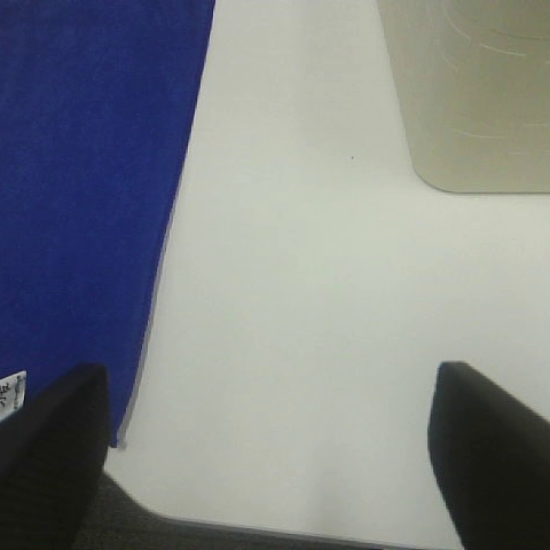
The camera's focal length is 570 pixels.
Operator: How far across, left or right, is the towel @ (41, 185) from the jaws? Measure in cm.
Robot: 16.5 centimeters to the left
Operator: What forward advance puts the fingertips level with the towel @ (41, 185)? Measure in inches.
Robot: approximately 12.9 inches
